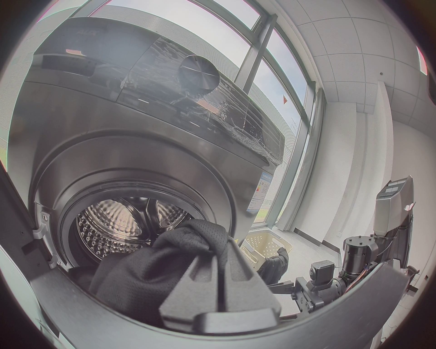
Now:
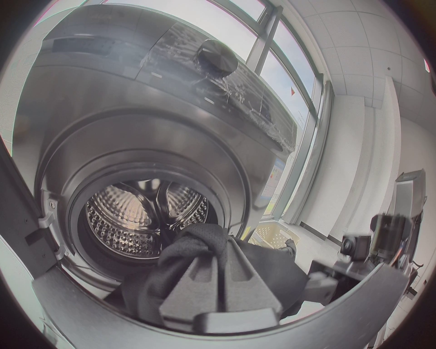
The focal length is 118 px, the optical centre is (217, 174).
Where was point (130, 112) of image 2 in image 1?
[113, 134]
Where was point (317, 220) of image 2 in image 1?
[311, 226]
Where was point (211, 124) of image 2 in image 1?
[192, 144]
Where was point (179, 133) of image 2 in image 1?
[160, 153]
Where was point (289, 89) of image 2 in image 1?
[282, 98]
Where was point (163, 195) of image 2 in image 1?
[153, 205]
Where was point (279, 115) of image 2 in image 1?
[265, 129]
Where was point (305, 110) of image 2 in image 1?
[297, 118]
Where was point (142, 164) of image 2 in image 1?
[126, 183]
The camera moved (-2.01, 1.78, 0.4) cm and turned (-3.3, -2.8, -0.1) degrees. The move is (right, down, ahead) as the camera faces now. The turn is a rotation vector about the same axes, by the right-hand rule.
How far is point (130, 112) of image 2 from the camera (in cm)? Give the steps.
Same point in image 1: (113, 134)
Lens distortion: too large to triangulate
Depth by eye ≈ 10.9 cm
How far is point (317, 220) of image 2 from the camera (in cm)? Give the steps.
Same point in image 1: (311, 226)
Lens distortion: too large to triangulate
Depth by eye ≈ 162.3 cm
